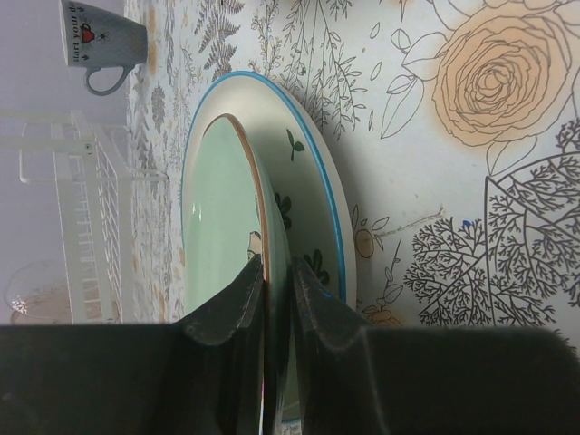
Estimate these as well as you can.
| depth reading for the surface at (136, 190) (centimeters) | 57.7 |
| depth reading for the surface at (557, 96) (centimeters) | 9.1 |
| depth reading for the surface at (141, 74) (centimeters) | 47.3 |
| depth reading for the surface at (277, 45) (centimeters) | 19.6 |
